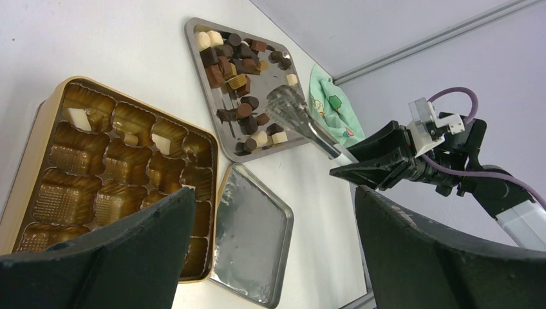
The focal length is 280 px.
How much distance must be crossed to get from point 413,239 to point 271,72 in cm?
60.7

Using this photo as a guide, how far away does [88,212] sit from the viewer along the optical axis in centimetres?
25.6

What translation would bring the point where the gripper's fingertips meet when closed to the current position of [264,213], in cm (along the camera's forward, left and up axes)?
(34.5, 2.0, -8.4)

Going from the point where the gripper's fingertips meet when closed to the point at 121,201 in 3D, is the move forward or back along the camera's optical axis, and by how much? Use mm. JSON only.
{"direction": "forward", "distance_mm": 136}

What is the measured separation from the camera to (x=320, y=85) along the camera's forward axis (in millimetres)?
852

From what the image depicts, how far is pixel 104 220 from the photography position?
0.895 ft

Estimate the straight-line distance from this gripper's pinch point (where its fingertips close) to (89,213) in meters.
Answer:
0.20

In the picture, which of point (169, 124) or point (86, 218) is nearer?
point (86, 218)

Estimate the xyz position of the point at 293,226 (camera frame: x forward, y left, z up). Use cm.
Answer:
(56.3, -3.2, -14.4)

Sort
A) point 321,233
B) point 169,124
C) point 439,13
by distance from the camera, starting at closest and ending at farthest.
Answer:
1. point 169,124
2. point 321,233
3. point 439,13

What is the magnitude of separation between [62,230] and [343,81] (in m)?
0.97

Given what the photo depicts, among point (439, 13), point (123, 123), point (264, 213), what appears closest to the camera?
point (123, 123)

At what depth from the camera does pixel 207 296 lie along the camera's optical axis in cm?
36.2

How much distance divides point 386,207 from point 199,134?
287 millimetres

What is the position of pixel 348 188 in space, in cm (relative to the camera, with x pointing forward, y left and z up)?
(85.1, -21.6, -10.0)

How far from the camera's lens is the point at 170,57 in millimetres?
413

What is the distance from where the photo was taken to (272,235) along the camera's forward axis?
1.629ft

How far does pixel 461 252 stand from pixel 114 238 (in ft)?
0.30

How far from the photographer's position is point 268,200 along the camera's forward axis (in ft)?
1.68

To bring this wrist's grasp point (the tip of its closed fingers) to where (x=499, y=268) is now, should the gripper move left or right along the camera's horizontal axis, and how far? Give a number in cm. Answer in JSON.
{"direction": "right", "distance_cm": 4.4}

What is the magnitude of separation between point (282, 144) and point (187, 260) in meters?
0.34

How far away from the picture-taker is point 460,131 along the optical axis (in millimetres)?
399

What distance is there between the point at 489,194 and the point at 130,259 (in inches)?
19.15

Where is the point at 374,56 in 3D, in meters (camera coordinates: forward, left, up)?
(0.946, -0.332, 0.337)

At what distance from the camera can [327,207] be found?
0.71m

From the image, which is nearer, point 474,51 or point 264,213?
point 264,213

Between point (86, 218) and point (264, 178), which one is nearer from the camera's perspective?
point (86, 218)
